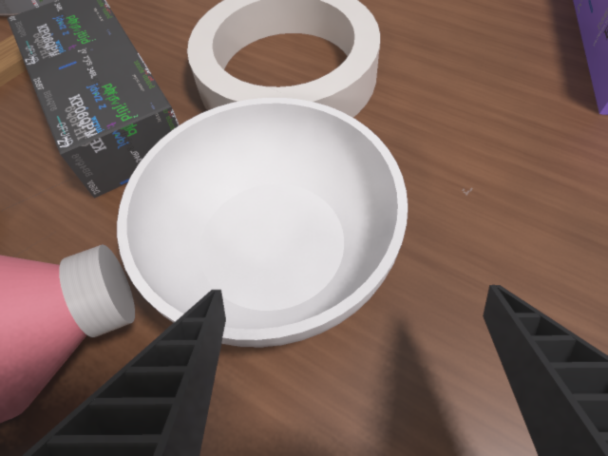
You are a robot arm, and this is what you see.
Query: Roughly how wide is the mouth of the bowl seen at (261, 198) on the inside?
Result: around 10.1 centimeters
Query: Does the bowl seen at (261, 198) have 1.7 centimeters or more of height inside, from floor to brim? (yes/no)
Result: yes
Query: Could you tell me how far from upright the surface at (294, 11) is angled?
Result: around 0°
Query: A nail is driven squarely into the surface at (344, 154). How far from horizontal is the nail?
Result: around 25°
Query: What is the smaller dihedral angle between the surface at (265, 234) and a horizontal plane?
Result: around 0°
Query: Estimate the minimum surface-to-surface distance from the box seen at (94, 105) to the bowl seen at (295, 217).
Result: around 1.8 centimeters
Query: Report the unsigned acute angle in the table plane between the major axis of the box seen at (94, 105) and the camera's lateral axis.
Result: around 59°
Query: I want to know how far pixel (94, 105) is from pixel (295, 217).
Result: around 10.5 centimeters
